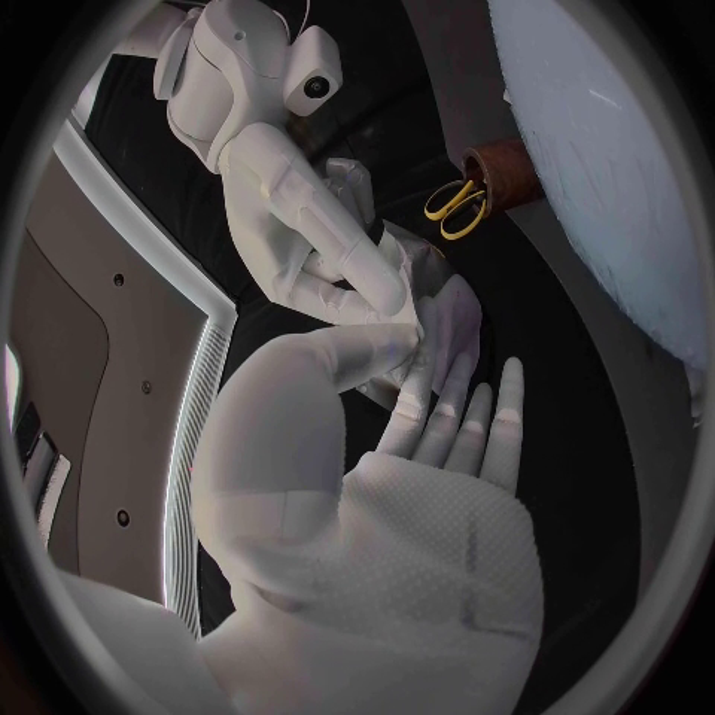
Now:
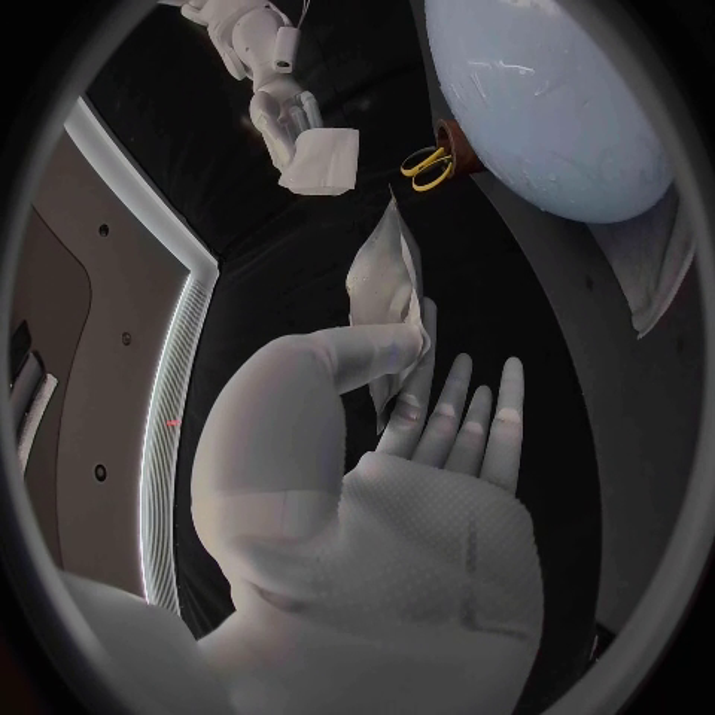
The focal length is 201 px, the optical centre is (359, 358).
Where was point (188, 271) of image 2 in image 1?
[206, 316]
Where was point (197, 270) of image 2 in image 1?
[215, 314]
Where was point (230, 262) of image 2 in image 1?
[248, 304]
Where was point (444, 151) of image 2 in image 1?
[474, 185]
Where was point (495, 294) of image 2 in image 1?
[527, 326]
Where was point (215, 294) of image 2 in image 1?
[234, 337]
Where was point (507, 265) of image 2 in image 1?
[537, 291]
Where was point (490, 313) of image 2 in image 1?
[524, 349]
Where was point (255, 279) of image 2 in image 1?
[273, 323]
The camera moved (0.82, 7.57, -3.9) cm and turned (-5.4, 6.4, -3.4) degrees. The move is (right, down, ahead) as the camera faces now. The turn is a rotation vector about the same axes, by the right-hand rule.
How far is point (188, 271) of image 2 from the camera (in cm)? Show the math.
Same point in image 1: (206, 316)
Lens distortion: too large to triangulate
Depth by eye ≈ 107.2 cm
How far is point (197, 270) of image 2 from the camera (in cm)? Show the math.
Same point in image 1: (215, 314)
Lens distortion: too large to triangulate
Depth by eye ≈ 113.5 cm
